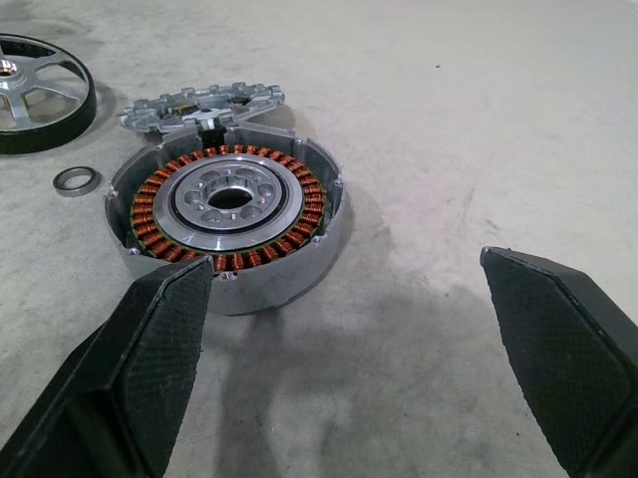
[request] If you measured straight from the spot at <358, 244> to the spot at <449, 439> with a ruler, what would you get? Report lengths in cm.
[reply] Roughly 8.4 cm in a straight line.
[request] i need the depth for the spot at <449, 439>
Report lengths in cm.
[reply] That's 12.1 cm.
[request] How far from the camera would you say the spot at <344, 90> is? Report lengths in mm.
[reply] Around 276 mm.
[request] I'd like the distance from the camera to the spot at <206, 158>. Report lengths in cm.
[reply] Roughly 17.4 cm from the viewpoint.
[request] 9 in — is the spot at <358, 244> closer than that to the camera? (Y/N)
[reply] Y
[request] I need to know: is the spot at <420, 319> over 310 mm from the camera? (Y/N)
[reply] N
